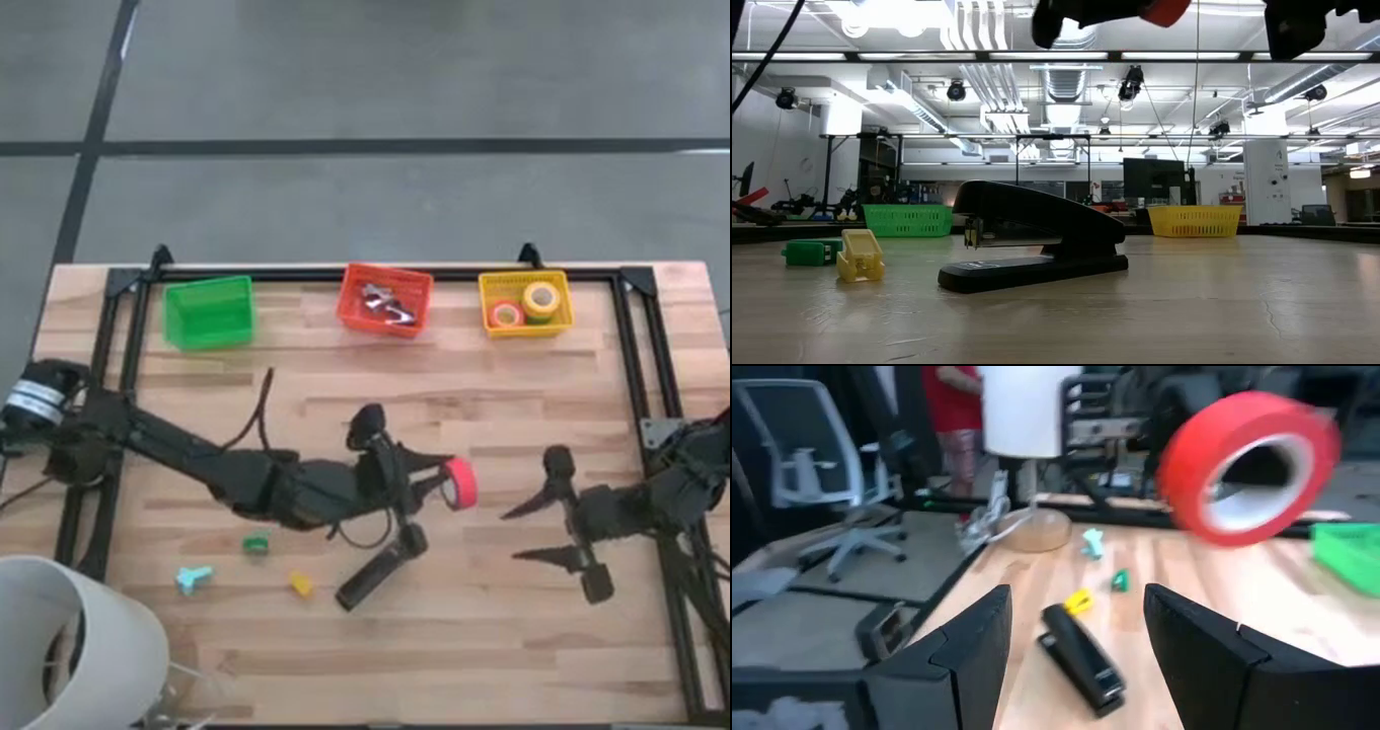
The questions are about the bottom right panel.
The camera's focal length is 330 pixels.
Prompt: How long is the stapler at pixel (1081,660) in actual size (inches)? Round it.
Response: 5in

